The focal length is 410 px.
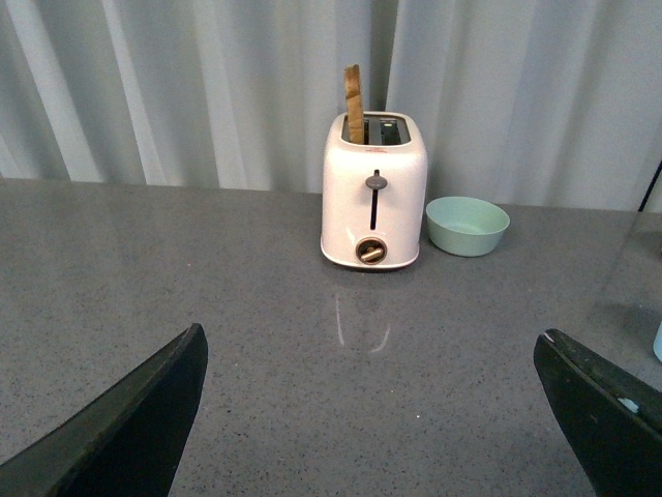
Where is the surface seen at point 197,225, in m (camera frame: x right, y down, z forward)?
(-0.219, -0.048, 0.676)

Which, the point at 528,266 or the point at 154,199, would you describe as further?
the point at 154,199

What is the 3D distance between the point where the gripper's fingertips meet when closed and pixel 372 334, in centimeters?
36.3

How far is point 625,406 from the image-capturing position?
73 mm

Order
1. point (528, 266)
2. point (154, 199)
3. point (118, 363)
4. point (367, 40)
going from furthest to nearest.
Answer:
point (154, 199) → point (367, 40) → point (528, 266) → point (118, 363)

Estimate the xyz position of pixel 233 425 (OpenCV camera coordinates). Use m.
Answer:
(-0.085, 0.148, 0.357)

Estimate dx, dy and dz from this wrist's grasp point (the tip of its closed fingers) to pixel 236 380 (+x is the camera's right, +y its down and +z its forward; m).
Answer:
(-0.100, 0.101, 0.298)

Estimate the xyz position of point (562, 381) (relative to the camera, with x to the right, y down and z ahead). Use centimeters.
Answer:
(5.1, 2.8, 8.9)

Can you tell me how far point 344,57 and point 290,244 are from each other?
297 millimetres

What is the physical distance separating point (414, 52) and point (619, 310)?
45.4 centimetres

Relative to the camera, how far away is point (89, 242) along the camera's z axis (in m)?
0.623

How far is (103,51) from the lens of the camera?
680 mm

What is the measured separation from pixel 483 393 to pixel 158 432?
37.0 centimetres

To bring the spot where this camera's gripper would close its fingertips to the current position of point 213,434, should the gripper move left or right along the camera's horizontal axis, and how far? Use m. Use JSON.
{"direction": "left", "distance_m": 0.108}

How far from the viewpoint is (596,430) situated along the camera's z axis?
8.0cm

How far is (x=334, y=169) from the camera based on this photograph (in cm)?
48.8

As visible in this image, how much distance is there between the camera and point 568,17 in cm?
59.8

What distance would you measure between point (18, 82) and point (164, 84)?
0.915ft

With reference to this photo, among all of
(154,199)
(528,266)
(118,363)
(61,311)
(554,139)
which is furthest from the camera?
(154,199)

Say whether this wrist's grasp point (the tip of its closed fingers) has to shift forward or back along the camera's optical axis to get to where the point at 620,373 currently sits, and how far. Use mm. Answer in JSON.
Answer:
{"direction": "back", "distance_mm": 21}

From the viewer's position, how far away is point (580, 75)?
63.6 cm

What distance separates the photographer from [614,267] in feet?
1.904

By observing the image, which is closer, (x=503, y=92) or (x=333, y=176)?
(x=333, y=176)

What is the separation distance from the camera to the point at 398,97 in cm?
65.7

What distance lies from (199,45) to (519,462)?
0.699 m

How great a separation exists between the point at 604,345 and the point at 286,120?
58.2 cm

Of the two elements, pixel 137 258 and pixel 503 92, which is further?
pixel 503 92
